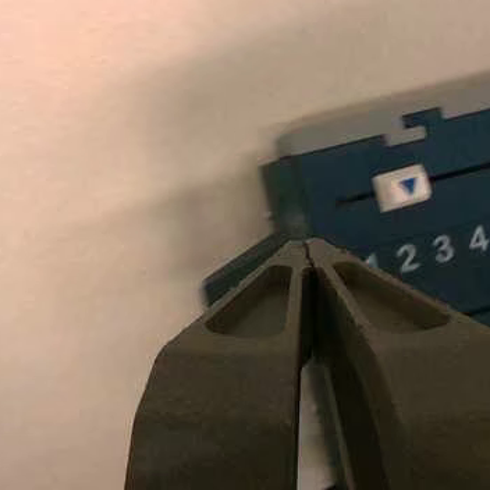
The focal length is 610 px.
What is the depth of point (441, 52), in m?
0.329
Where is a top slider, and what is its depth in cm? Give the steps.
Location: (404, 187)
Edges: (376, 195), (430, 179)
Size in pixels = √((430 − 376)² + (195 − 179)²) = 56 px
Physical size ≈ 2.1 cm
Distance = focal length × physical size / size in pixels = 610 × 2.1 / 56 = 22.9 cm
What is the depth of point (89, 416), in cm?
31.1
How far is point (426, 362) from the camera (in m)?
0.080
